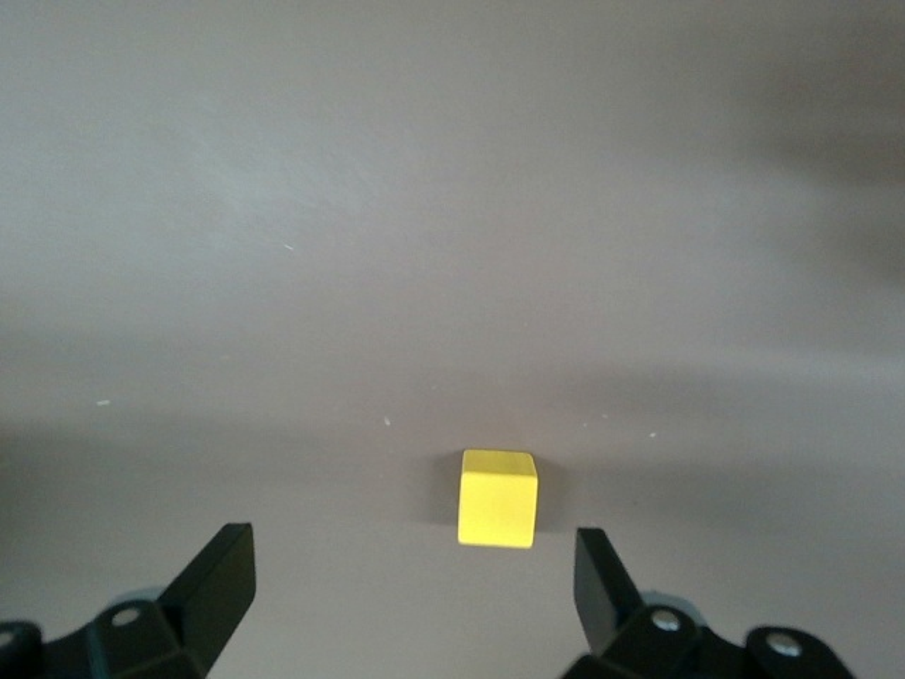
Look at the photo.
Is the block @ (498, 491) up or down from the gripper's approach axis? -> down
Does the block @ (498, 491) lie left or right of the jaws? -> right
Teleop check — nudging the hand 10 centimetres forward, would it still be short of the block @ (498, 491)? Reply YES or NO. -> YES
